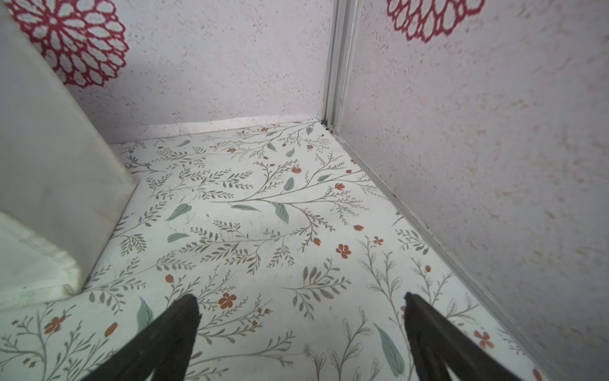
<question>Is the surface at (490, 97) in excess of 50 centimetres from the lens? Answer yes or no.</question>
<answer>no</answer>
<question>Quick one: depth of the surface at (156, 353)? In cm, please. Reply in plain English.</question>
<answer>From the lens, the surface at (156, 353) is about 7.0 centimetres away.</answer>
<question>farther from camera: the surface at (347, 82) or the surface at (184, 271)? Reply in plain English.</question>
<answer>For the surface at (347, 82) versus the surface at (184, 271), the deeper object is the surface at (347, 82).</answer>
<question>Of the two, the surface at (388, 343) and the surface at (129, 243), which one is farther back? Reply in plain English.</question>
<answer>Of the surface at (388, 343) and the surface at (129, 243), the one with the larger depth is the surface at (129, 243).</answer>
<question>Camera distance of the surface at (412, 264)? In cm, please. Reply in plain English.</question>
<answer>From the viewpoint of this photo, the surface at (412, 264) is 23.2 centimetres away.</answer>
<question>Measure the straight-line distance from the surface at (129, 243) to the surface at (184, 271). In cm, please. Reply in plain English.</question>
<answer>The segment joining the surface at (129, 243) and the surface at (184, 271) has a length of 7.9 centimetres.</answer>
